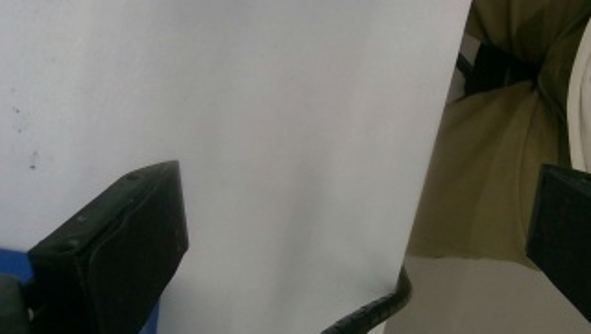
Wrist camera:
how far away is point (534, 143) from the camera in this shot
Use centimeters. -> 34 cm
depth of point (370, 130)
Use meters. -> 0.23 m
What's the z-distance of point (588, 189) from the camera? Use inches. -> 3 in
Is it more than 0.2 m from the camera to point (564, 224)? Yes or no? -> no
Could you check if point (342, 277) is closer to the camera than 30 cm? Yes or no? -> yes
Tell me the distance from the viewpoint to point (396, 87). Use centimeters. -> 23 cm
